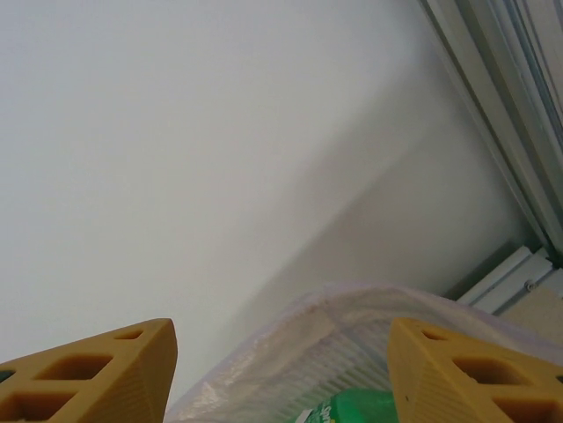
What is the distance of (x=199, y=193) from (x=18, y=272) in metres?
0.187

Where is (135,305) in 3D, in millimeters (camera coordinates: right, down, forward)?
(-158, 105, 376)

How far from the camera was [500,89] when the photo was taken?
274 millimetres

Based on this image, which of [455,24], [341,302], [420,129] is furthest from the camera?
[420,129]

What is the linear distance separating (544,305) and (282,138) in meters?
0.325

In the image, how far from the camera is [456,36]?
0.254 meters

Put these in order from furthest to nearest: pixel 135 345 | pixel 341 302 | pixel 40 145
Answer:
pixel 40 145
pixel 341 302
pixel 135 345

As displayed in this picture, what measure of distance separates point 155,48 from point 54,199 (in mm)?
159

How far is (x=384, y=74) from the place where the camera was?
0.327 metres

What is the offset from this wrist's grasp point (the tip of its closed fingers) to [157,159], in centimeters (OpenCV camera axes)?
(-11.1, -7.9, 21.7)

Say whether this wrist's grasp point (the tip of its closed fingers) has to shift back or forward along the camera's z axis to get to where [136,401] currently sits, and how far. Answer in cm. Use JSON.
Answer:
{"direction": "back", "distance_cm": 2.3}

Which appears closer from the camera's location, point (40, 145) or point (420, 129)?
point (40, 145)

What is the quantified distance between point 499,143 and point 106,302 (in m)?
0.418

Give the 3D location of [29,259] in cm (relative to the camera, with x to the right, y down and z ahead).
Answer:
(-23.6, 4.7, 32.4)

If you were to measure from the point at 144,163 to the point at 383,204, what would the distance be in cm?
25.7

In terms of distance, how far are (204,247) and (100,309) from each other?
13.1cm

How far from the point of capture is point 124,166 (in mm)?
307

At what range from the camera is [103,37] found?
0.261m

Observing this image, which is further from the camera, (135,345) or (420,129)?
(420,129)

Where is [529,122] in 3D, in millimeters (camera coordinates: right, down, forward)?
(208, -73, 286)

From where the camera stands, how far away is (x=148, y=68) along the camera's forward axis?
27.7 cm

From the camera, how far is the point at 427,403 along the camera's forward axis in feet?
0.231

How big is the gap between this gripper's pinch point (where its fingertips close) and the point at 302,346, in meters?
0.079

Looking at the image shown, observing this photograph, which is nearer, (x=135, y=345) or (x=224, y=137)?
(x=135, y=345)

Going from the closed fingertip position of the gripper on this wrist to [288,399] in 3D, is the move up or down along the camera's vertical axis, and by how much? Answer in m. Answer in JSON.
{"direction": "down", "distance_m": 0.063}

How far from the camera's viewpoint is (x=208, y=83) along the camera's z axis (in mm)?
293

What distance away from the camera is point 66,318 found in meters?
0.362
